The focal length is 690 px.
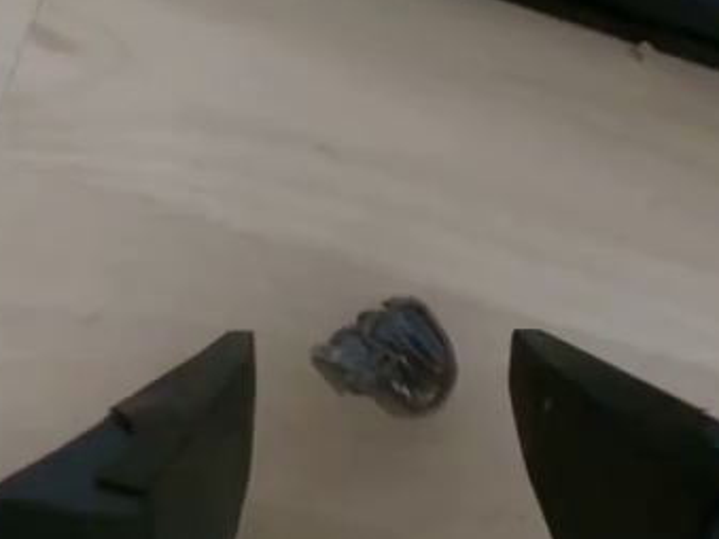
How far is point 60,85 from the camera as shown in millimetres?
134

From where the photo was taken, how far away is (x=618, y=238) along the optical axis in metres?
0.147

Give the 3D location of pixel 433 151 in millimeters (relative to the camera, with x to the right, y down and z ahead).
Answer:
(15, -25, 143)

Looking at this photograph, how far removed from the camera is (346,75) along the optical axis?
0.143 meters

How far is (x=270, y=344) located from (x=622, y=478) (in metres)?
0.074

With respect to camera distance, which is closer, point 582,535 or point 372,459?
point 582,535

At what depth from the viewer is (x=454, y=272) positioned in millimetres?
141

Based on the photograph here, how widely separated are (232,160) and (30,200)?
0.040 metres

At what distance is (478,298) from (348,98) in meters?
0.049

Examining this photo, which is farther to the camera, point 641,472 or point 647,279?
point 647,279

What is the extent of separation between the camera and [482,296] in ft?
0.463

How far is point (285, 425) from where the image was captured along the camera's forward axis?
132 millimetres

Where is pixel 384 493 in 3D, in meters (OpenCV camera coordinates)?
(0.004, 0.042, 0.133)

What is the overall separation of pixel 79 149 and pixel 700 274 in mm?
130

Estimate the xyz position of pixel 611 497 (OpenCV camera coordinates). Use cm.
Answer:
(2.8, 2.5, 7.9)

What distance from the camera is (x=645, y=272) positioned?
14.7cm

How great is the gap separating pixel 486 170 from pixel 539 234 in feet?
0.056

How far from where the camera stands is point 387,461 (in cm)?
13.4

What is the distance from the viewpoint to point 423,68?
0.145 meters

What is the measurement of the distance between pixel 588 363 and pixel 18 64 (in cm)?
12.0

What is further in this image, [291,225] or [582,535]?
[291,225]
